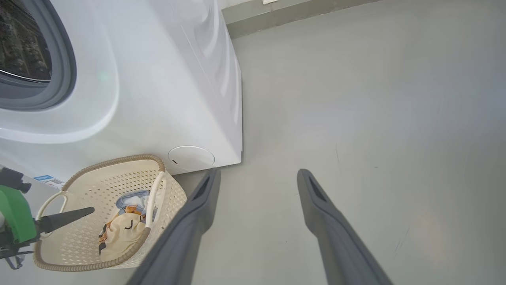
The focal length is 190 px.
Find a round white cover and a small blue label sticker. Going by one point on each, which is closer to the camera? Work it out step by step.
Round white cover: pixel (191, 157), depth ≈ 46.8 cm
Small blue label sticker: pixel (48, 179), depth ≈ 51.7 cm
Depths: 46.8 < 51.7
Closer to the camera: round white cover
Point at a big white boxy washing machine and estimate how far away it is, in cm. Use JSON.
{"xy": [158, 99], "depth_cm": 32.6}
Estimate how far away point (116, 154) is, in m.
0.446
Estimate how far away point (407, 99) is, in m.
0.485
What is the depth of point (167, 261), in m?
0.054
